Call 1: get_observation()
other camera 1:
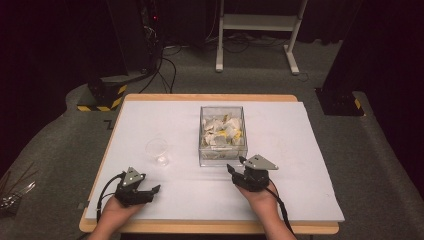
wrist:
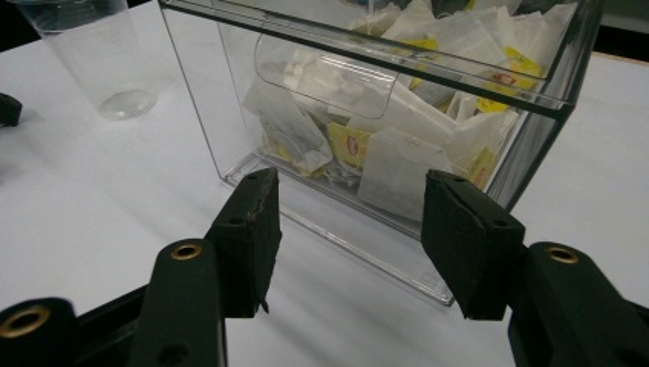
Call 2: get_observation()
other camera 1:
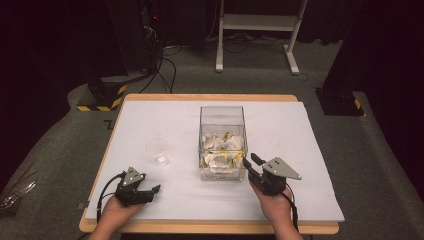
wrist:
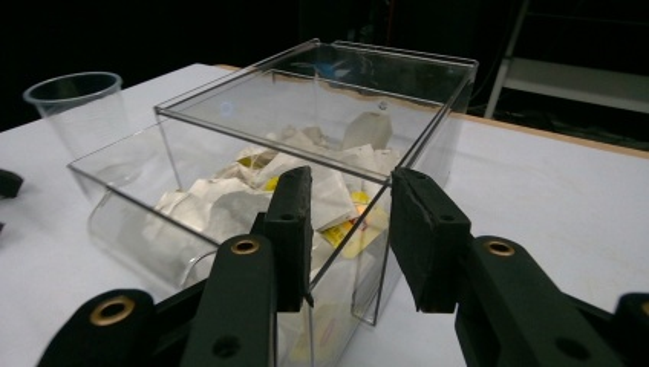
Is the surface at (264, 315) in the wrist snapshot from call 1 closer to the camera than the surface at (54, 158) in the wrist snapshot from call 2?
yep

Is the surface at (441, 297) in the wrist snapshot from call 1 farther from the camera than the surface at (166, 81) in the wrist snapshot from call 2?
nope

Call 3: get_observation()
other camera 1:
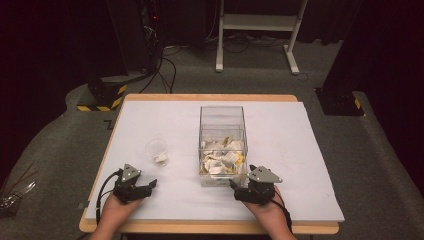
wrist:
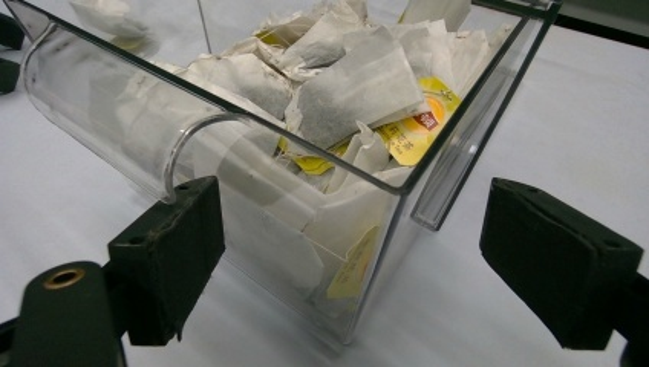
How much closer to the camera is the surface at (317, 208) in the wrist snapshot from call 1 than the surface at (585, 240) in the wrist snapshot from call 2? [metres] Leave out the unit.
0.058

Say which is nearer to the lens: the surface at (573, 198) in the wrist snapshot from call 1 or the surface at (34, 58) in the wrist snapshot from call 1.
surface at (573, 198) in the wrist snapshot from call 1

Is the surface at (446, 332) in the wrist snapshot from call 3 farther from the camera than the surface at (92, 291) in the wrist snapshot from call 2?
nope

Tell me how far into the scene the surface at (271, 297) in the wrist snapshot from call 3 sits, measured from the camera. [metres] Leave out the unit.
0.149

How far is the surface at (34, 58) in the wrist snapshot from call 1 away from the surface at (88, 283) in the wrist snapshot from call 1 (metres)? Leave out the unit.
0.317

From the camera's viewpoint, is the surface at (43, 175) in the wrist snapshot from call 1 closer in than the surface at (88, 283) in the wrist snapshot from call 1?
nope

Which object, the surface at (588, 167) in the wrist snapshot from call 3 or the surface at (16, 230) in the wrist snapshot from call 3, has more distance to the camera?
surface at (588, 167) in the wrist snapshot from call 3

